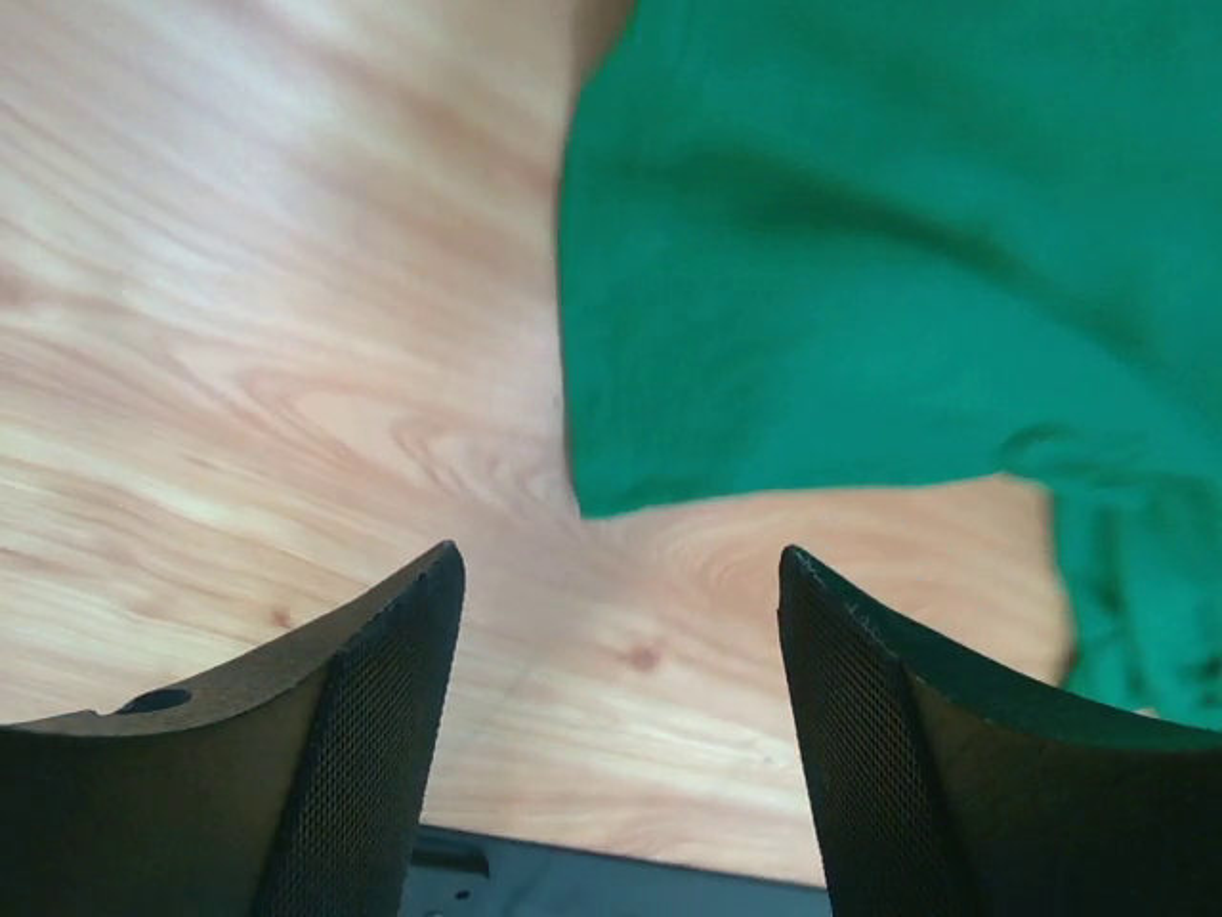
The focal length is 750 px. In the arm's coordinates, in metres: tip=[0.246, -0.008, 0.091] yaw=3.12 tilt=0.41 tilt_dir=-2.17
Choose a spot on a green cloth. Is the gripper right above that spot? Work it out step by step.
Green cloth: at (884, 239)
Going straight down, the gripper lands at: (554, 388)
Gap right in the image ≈ 0.099 m
Gap up in the image ≈ 0.039 m
Image right, in the arm's axes = (cos(yaw), sin(yaw)) = (cos(3.12), sin(3.12)) = (-1.000, 0.022)
Image up, in the arm's axes = (-sin(yaw), cos(yaw)) = (-0.022, -1.000)
Move = gap right × image right + gap up × image up = 0.099 × (-1.000, 0.022) + 0.039 × (-0.022, -1.000) = (-0.100, -0.037) m
New position = tip + move = (0.246, -0.008) + (-0.100, -0.037) = (0.146, -0.045) m
Length of the move = √((-0.100)² + (-0.037)²) = 0.107 m
Lined up (within 0.02 m)? 0.107 ≥ 0.02, so no
